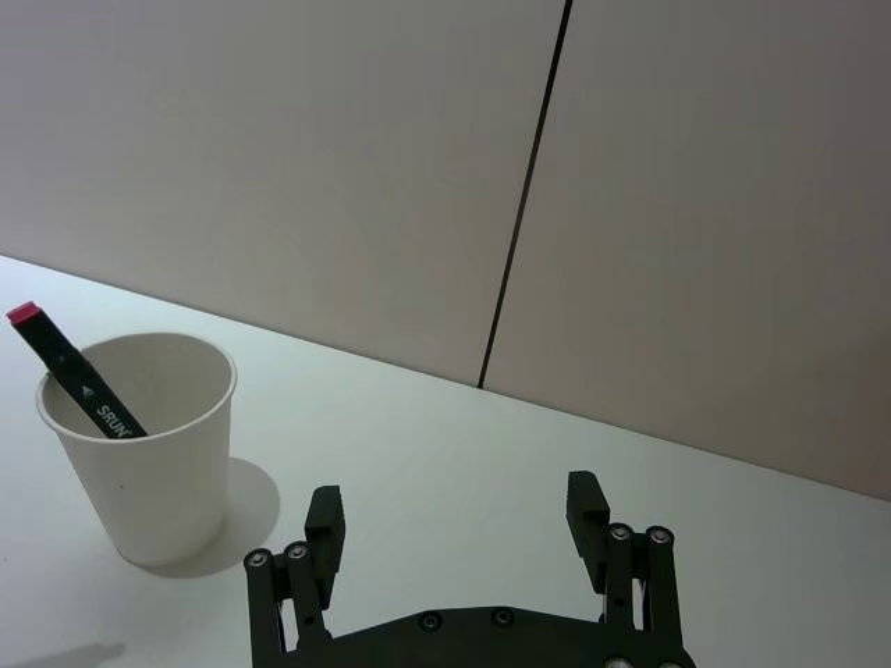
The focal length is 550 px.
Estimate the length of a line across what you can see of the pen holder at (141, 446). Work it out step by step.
Real span ≈ 13.2 cm
Edges: (109, 340), (219, 534)
Span in the image = sqrt((219 - 109)^2 + (534 - 340)^2) = 223 px
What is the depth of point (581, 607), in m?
0.35
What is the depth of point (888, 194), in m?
0.33
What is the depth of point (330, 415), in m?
0.44
